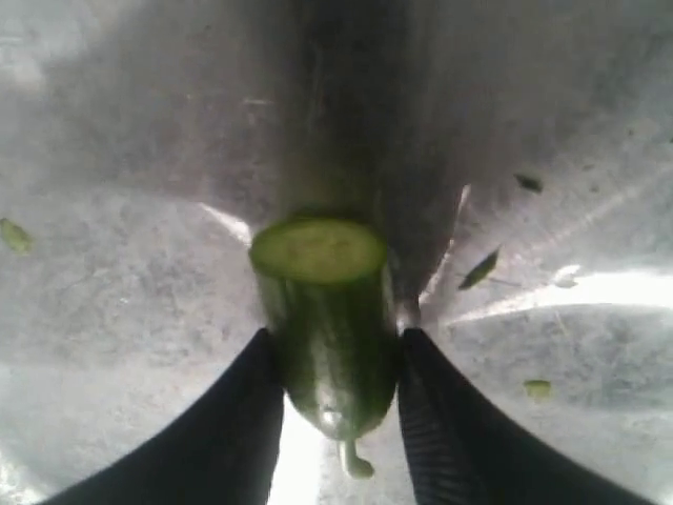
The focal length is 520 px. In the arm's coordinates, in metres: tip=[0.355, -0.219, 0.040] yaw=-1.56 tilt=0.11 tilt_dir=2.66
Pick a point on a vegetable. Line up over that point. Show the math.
Vegetable: pixel (321, 305)
Where the gripper would land: (341, 366)
Error right in the picture ≈ -0.003 m
Error up in the picture ≈ 0.027 m
Picture right, in the arm's axes = (cos(yaw), sin(yaw)) = (cos(-1.56), sin(-1.56)) = (0.011, -1.000)
Picture up, in the arm's axes = (-sin(yaw), cos(yaw)) = (1.000, 0.011)
Move = error right × picture right + error up × picture up = -0.003 × (0.011, -1.000) + 0.027 × (1.000, 0.011) = (0.027, 0.003) m
New position = tip + move = (0.355, -0.219) + (0.027, 0.003) = (0.382, -0.216) m
Length of the move = √(0.027² + 0.003²) = 0.027 m
Lined up before moving (within 0.02 m)? 0.027 ≥ 0.02, so no
